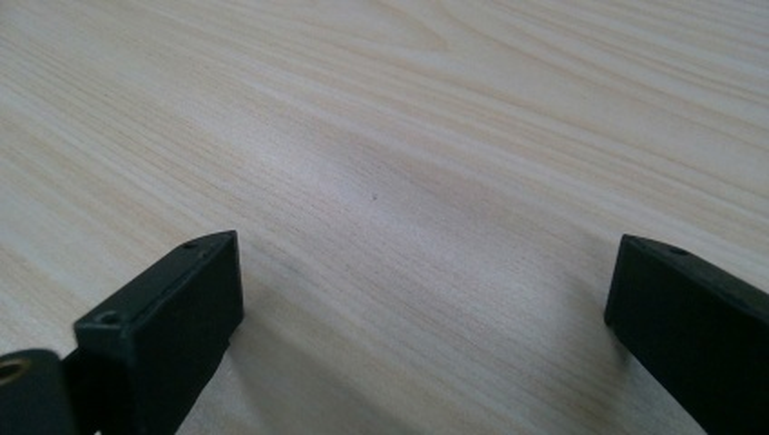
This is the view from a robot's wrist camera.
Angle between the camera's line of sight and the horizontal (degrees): 64
